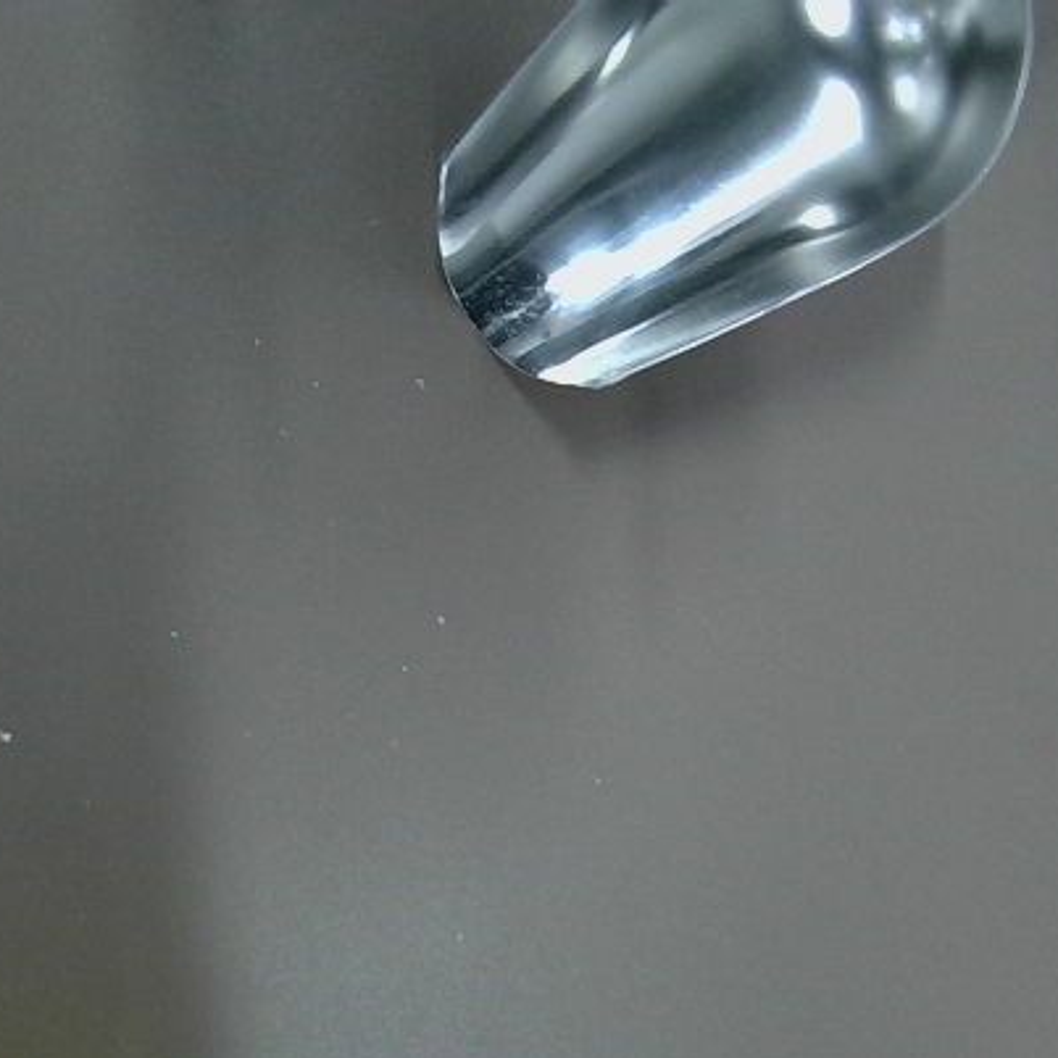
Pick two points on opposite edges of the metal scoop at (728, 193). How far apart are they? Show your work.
Physical size: about 12.9 cm
Endpoints: (440, 193), (967, 193)
Apparent size = 967 - 440 = 527 px
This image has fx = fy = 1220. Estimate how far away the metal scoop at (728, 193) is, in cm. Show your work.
Depth = focal length * physical size / apparent size = 1220 * 12.9 / 527 = 29.9 cm
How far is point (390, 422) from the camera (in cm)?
32.5
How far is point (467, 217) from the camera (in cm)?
30.8
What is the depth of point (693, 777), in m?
0.338
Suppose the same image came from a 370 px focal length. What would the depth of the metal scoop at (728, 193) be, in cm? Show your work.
Depth = focal length * physical size / apparent size = 370 * 12.9 / 527 = 9.1 cm
